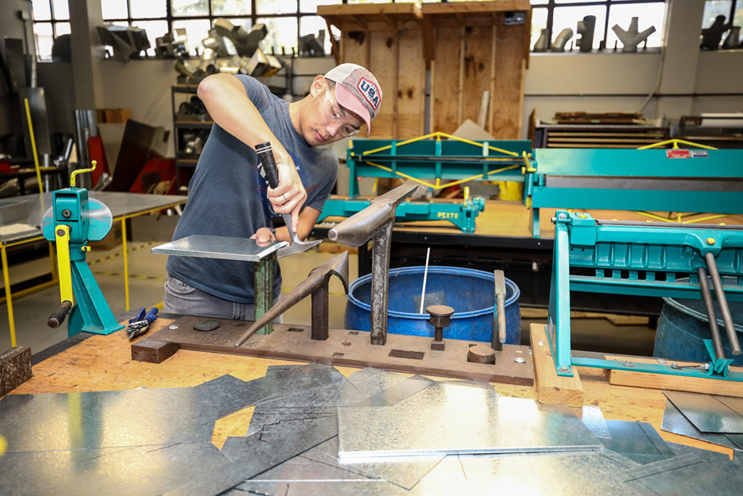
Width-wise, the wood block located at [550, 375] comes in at 0.10m.
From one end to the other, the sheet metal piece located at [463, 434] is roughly 0.51m.
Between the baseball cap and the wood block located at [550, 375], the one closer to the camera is the wood block.
